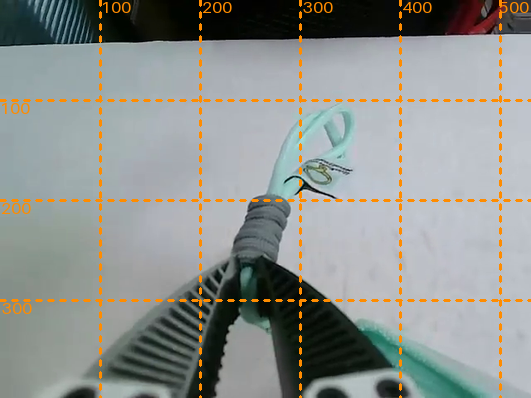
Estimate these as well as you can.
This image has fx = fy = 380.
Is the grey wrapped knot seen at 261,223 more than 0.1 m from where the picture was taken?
Yes
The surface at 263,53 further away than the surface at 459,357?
Yes
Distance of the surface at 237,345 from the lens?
About 0.305 m
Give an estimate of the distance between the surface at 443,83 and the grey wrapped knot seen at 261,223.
About 0.304 m
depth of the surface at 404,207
About 0.336 m
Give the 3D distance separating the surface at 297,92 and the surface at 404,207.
About 0.146 m
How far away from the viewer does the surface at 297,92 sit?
About 0.362 m
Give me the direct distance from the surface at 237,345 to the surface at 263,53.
About 0.269 m
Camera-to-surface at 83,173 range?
About 0.338 m
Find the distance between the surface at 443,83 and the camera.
About 0.364 m
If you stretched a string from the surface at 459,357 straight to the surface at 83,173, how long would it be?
About 0.353 m
